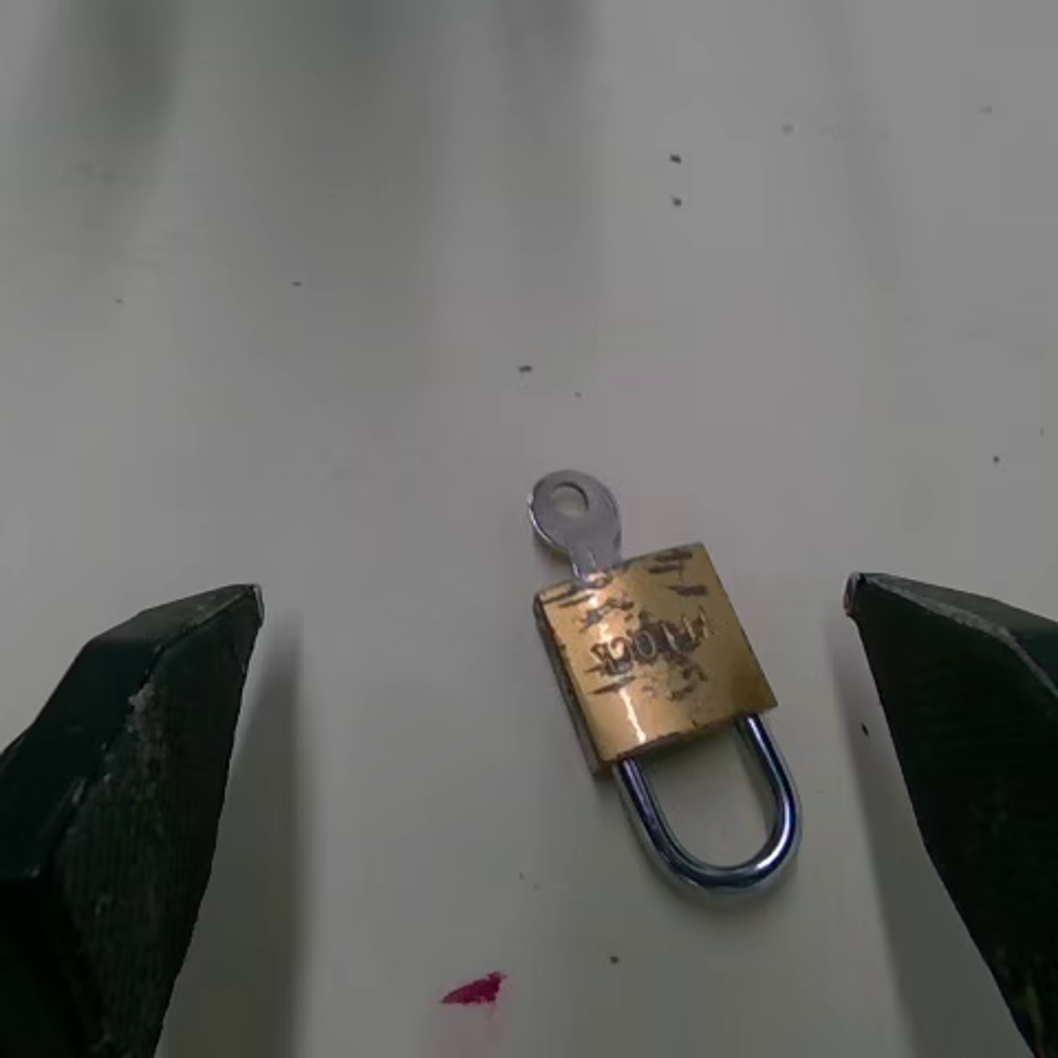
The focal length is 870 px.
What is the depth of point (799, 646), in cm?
11.3
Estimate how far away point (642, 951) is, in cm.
9.7
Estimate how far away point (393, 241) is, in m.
0.146
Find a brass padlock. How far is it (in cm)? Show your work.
Pixel: (644, 638)
Endpoints: (588, 477), (740, 890)
Size in pixels = sqrt((740 - 588)^2 + (890 - 477)^2) = 440 px
Real size: about 5.6 cm
Depth = focal length * real size / size in pixels = 870 * 5.6 / 440 = 11.1 cm
